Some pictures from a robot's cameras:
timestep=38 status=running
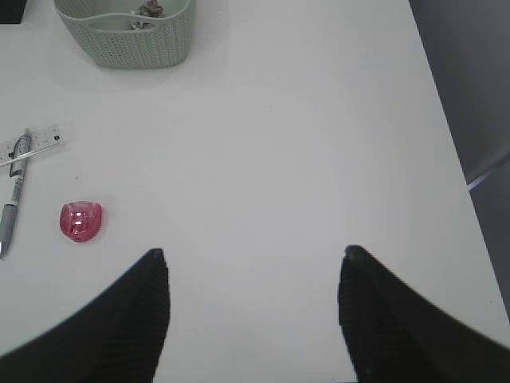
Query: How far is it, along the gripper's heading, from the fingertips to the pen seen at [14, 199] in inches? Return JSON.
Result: {"answer_in": 10.8}
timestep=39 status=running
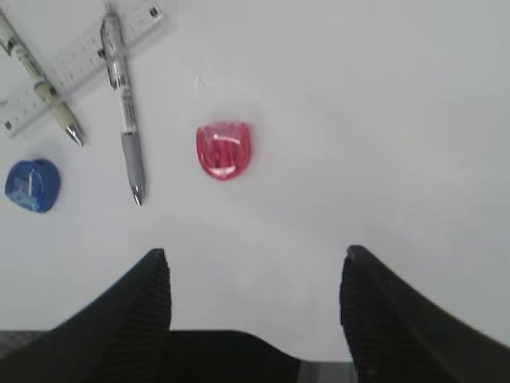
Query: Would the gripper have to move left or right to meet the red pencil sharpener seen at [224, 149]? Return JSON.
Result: {"answer": "left"}
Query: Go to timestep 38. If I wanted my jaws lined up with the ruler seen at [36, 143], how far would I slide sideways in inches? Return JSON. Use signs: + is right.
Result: {"right_in": -9.4}
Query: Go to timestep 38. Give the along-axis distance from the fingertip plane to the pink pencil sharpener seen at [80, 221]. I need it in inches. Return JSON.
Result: {"answer_in": 9.8}
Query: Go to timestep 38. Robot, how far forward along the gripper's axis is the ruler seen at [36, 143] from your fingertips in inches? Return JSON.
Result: {"answer_in": 13.0}
